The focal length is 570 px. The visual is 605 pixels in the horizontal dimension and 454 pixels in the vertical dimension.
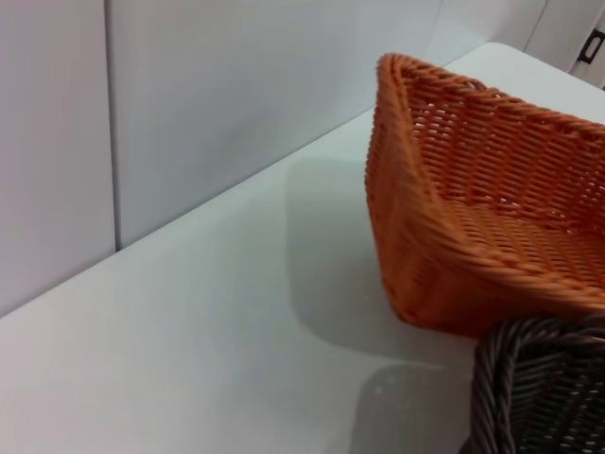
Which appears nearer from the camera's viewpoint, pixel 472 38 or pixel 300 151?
pixel 300 151

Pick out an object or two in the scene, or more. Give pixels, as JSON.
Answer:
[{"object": "orange basket", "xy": [473, 218]}]

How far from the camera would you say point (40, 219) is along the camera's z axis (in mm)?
332

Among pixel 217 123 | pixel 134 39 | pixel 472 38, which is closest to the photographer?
pixel 134 39

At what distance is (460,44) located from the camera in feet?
2.33

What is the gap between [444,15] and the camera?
0.62 m

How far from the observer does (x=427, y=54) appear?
0.65m

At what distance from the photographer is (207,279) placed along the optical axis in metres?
0.40

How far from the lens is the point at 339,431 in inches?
13.21

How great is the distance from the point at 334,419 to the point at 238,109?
0.22m

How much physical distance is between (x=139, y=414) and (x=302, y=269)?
0.511 ft

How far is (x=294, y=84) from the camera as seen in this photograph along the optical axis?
46.2 cm

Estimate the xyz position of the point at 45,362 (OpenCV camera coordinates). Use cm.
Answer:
(-14.5, 7.8, 33.8)

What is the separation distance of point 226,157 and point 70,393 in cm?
20.2

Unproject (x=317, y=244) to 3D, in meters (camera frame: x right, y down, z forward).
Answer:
(0.016, 0.012, 0.447)

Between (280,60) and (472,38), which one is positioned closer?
(280,60)

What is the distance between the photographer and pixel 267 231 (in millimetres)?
449

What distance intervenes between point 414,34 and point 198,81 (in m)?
0.30
